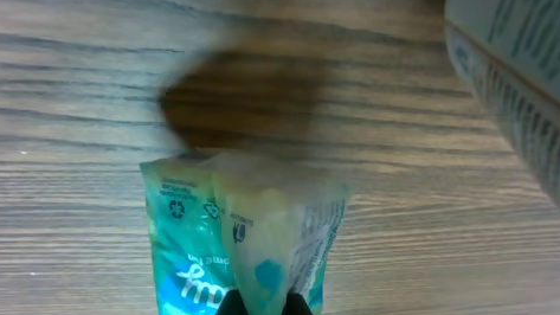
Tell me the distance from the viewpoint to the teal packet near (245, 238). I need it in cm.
About 8.1 cm

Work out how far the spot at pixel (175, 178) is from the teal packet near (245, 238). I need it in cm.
About 2.5 cm

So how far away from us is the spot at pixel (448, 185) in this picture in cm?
About 14.0 cm

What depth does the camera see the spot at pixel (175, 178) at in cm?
About 9.3 cm

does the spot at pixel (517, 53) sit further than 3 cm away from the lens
Yes

